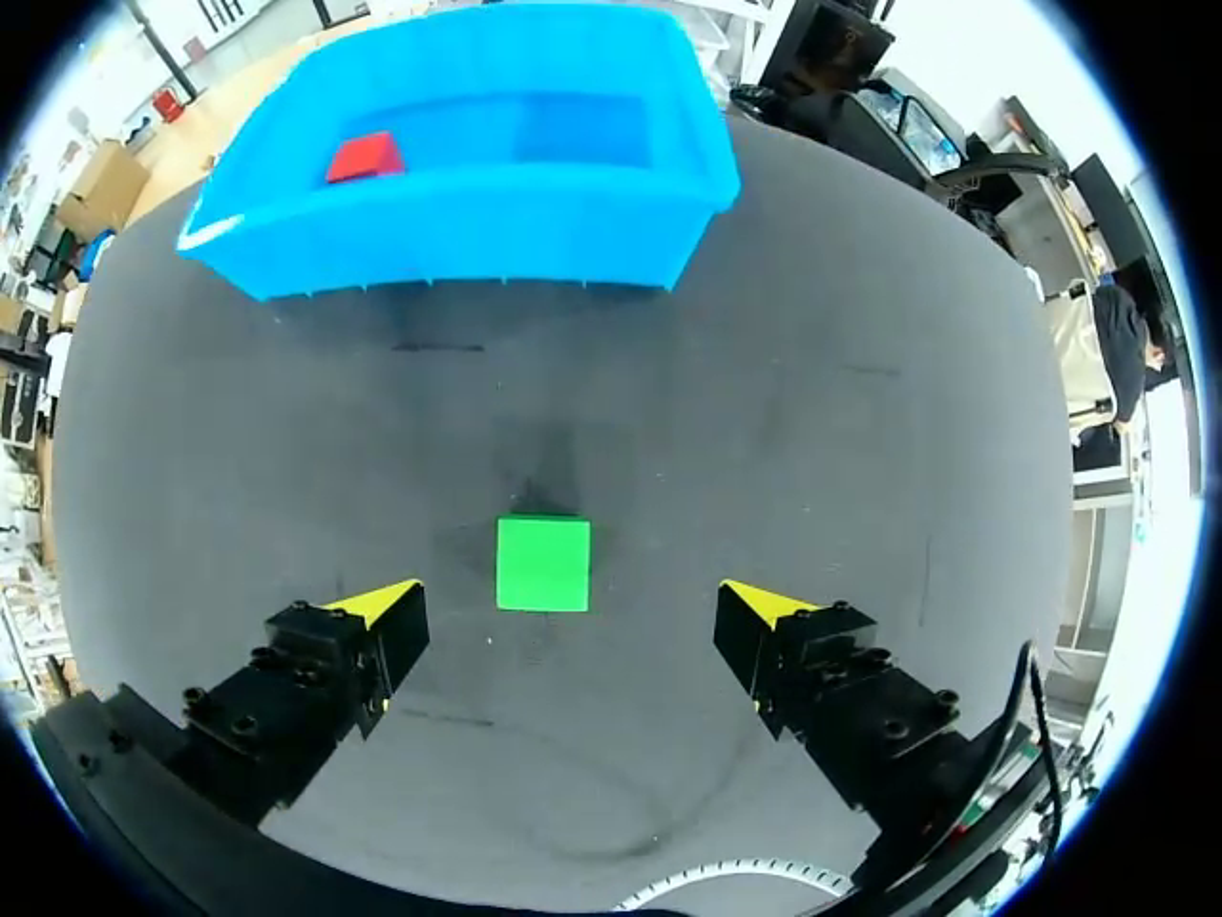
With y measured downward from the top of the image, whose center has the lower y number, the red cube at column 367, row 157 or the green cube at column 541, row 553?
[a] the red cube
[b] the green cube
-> a
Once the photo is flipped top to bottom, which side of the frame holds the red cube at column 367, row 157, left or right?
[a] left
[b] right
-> a
